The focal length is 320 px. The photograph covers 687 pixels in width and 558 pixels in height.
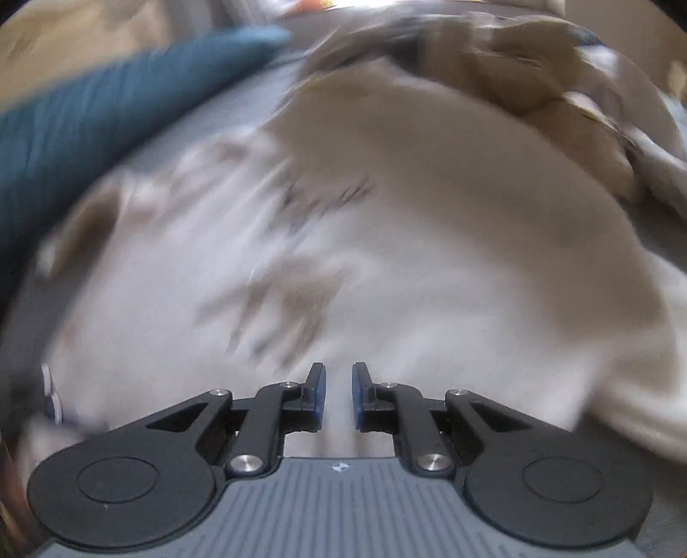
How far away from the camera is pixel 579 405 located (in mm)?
144

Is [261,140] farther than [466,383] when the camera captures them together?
Yes

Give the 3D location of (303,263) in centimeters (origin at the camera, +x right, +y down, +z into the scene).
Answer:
(-3.1, -2.5, 24.5)

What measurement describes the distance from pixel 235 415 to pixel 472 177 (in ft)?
0.755

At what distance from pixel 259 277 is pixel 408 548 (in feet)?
0.754

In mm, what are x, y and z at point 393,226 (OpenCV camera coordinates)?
(38, -53, 240)

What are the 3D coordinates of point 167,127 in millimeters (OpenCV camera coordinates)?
(-447, -425, 635)

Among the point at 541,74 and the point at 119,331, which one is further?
the point at 119,331

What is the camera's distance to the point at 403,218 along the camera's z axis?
241 mm

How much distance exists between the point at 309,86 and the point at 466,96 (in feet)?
0.589

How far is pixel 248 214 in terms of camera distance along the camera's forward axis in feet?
0.981

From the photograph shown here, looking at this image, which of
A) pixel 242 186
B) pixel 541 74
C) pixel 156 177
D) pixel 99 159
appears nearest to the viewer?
pixel 541 74

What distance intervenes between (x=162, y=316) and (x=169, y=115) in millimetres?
661

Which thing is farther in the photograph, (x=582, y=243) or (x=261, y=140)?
(x=261, y=140)

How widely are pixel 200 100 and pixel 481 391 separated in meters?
0.907

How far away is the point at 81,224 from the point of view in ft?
1.078

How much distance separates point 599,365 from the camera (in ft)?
0.508

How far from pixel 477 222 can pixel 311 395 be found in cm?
18.4

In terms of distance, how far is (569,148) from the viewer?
19.5 centimetres

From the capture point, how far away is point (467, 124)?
22.0 cm

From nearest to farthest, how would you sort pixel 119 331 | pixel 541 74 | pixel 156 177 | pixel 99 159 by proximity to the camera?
pixel 541 74
pixel 119 331
pixel 156 177
pixel 99 159

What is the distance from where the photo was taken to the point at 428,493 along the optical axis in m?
0.051

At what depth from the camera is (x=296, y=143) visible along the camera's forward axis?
1.076 feet
